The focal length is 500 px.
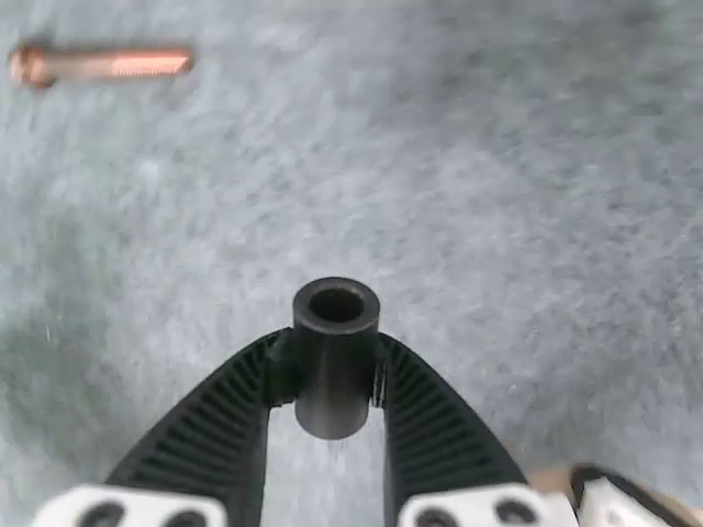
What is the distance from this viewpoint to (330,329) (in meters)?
0.105

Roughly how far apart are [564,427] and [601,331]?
0.155 ft

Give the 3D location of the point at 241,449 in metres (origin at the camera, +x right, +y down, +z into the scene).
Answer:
(-0.019, 0.034, 0.089)

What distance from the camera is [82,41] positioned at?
8.34 inches

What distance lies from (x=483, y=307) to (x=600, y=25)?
4.57 inches

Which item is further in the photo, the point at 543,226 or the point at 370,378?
the point at 543,226

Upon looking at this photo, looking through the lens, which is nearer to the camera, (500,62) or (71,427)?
(500,62)

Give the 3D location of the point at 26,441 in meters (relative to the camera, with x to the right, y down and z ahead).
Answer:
(-0.170, 0.098, 0.265)

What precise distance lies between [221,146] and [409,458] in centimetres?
16.4

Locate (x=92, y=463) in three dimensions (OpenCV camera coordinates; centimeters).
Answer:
(-13.3, 10.8, 26.2)

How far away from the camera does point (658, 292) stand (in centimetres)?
20.3

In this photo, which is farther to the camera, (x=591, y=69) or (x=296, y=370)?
(x=591, y=69)

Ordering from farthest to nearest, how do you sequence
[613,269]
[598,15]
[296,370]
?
[613,269], [598,15], [296,370]

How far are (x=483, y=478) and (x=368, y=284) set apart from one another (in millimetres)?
141

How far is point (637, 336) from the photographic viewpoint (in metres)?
0.208

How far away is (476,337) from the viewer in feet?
0.717

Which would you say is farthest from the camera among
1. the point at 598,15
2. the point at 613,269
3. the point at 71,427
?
the point at 71,427

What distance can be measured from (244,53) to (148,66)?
0.040 metres

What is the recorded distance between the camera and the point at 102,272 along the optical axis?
0.237 metres

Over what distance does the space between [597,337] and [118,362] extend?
0.728ft

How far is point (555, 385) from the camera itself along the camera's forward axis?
0.218 metres

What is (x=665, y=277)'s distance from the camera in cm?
20.1

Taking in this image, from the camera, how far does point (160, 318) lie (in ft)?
0.784
